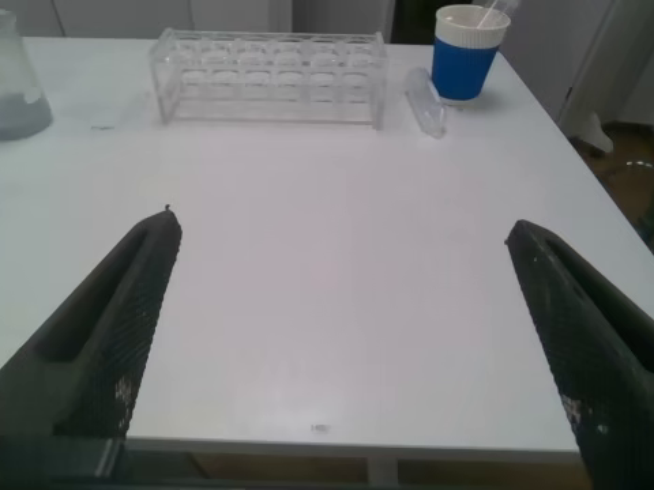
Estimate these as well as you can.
(1) What's the range from the camera to pixel (412, 437)? Use a full sentence.
Solution: The range from the camera to pixel (412, 437) is 24.6 centimetres.
(2) What is the distance between the camera and pixel (547, 460)? Use a full sentence.
Solution: The z-distance from the camera to pixel (547, 460) is 24.4 centimetres.
(3) Any idea how far pixel (326, 105) is from pixel (217, 177)? Use a full sentence.
Solution: Measured in 3D, the distance from pixel (326, 105) to pixel (217, 177) is 15.2 centimetres.
(4) So how far is pixel (412, 437) from pixel (214, 444)? Use a full sentence.
Solution: Between pixel (412, 437) and pixel (214, 444), the distance is 10.9 centimetres.
(5) Depth ordering question: pixel (217, 177) in front of pixel (214, 444) relative to the camera? (yes/no)
Solution: No
(6) Report the depth value at pixel (331, 188). Use a full sentence.
Solution: Along the camera's viewing axis, pixel (331, 188) is 40.0 centimetres out.
(7) What's the depth to pixel (345, 115)? Use a full sentence.
Solution: The distance from the camera to pixel (345, 115) comes out to 49.0 centimetres.
(8) distance camera pixel (326, 105)
Use a full sentence.
Solution: Pixel (326, 105) is at a depth of 47.7 centimetres.
